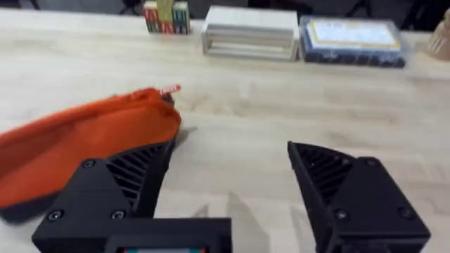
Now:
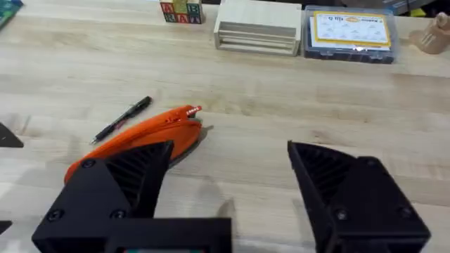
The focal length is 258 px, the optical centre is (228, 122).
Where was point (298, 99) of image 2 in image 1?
[302, 100]
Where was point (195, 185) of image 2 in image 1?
[167, 200]
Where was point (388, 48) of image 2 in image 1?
[398, 49]
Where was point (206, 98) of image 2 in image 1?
[190, 99]
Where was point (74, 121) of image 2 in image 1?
[13, 122]
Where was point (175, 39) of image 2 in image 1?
[158, 46]
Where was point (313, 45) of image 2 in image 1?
[314, 47]
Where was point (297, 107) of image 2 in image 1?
[302, 109]
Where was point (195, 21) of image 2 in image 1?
[180, 31]
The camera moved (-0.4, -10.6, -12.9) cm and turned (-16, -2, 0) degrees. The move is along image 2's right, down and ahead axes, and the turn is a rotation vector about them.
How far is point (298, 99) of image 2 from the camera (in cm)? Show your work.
In image 1: (302, 100)
Lens distortion: small
Corrected for the turn = (302, 100) rotated by (16, 2, 0) degrees = (317, 23)
Parallax in y = 23 − 99 = -76 px
Pixels from centre = 23 − 122 = -99 px
Depth = (focal length × move down − pixels from centre × move ahead) / parallax = (258 × (-10.6) − (-99) × (-12.9)) / (-76) = (-2734.8 − 1277.1) / (-76) = -4011.9 / (-76) = 52.8 cm
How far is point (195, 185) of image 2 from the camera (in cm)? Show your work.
In image 1: (167, 200)
Lens distortion: small
Corrected for the turn = (167, 200) rotated by (16, 2, 0) degrees = (179, 125)
Parallax in y = 125 − 185 = -60 px
Pixels from centre = 125 − 122 = 3 px
Depth = (focal length × move down − pixels from centre × move ahead) / parallax = (258 × (-10.6) − 3 × (-12.9)) / (-60) = (-2734.8 − (-38.7)) / (-60) = -2696.1 / (-60) = 44.9 cm
